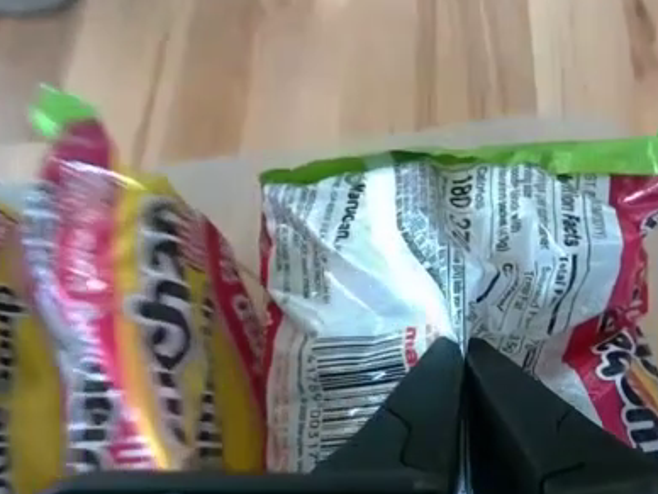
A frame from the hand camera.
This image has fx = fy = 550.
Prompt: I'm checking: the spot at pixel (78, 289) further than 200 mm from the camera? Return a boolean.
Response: false

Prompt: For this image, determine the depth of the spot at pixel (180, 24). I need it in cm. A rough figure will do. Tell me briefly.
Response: The estimated depth of the spot at pixel (180, 24) from the camera is 29 cm.

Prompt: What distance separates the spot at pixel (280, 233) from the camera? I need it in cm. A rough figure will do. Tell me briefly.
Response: Relative to the camera, the spot at pixel (280, 233) sits at a depth of 13 cm.

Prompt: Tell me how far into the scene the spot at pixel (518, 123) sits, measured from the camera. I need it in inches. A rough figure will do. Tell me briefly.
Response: The camera is separated from the spot at pixel (518, 123) by 9 in.

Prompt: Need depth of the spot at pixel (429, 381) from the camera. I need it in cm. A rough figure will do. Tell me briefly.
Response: The z-distance from the camera to the spot at pixel (429, 381) is 8 cm.

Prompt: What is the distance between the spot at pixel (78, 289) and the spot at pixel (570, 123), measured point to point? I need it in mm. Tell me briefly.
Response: From the spot at pixel (78, 289) to the spot at pixel (570, 123) it is 196 mm.

